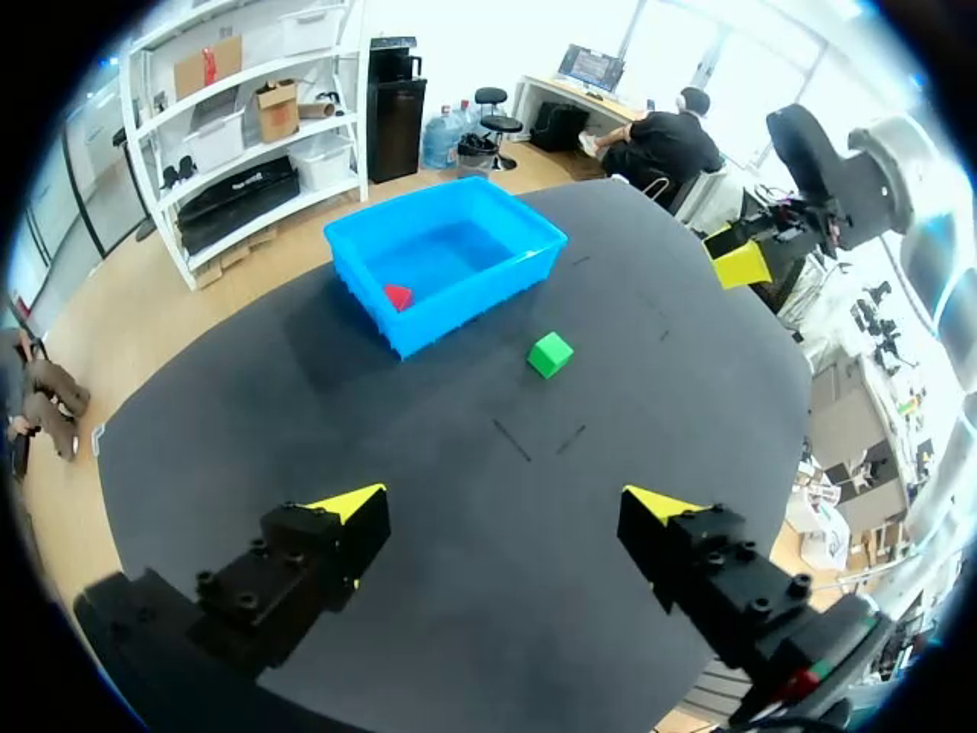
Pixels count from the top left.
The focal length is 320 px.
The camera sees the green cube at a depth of 306 mm.
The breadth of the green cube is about 41 mm.
